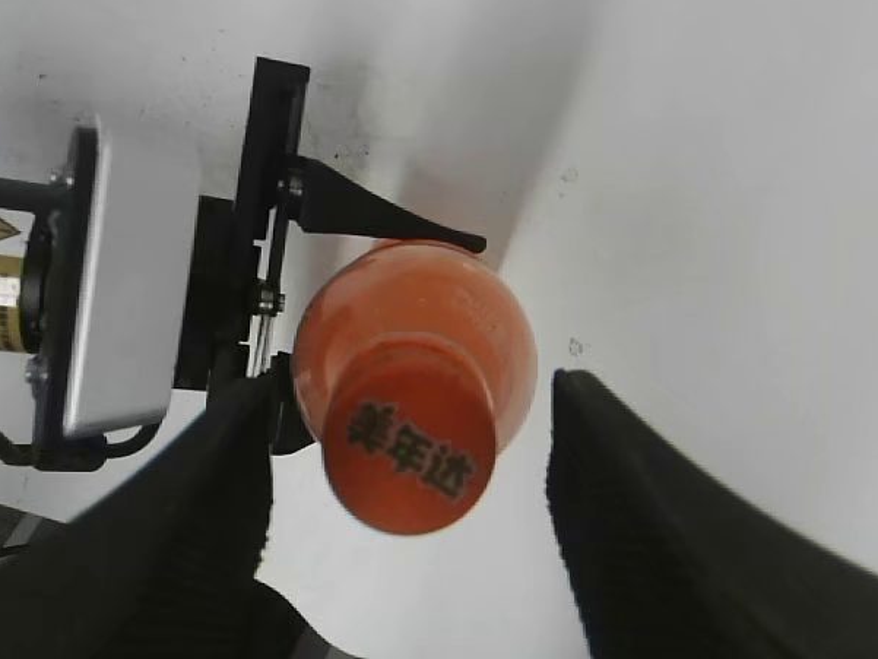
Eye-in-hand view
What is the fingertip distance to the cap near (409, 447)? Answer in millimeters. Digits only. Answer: 14
